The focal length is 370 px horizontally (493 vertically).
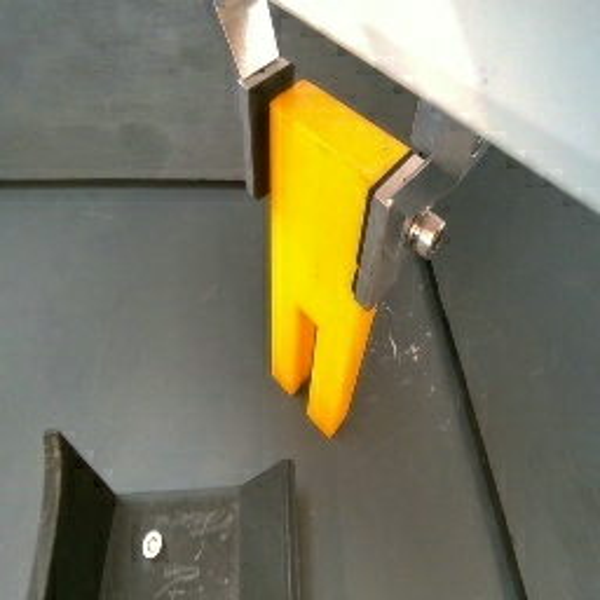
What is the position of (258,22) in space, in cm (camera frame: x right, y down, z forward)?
(-1.2, -7.3, 12.7)

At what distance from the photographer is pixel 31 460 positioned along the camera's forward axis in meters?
0.221

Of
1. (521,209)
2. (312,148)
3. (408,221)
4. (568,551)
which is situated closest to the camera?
(408,221)

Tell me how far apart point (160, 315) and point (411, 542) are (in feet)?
0.662

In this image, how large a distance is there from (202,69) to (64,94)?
121 mm

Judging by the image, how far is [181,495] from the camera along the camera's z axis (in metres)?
0.208

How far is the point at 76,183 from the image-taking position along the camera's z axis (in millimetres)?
332

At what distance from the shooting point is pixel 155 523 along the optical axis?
0.657ft

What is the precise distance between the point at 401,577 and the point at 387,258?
151 mm

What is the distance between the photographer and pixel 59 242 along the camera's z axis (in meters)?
0.303

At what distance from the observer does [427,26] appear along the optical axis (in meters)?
0.071

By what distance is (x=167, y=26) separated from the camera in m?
0.311

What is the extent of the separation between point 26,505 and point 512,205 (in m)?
0.341

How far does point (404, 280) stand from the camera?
296 millimetres

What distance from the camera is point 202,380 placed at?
0.817 ft

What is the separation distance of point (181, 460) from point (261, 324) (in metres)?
0.089

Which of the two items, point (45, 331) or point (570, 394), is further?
point (45, 331)

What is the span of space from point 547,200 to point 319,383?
179mm

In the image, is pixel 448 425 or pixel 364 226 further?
pixel 448 425

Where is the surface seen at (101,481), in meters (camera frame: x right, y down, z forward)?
(-0.099, 0.070, 0.190)

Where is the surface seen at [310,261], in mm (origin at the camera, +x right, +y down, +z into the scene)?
(7, -13, 156)

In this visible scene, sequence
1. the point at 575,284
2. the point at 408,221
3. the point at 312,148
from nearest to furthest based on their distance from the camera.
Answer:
the point at 408,221, the point at 312,148, the point at 575,284

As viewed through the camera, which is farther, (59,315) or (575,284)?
(59,315)
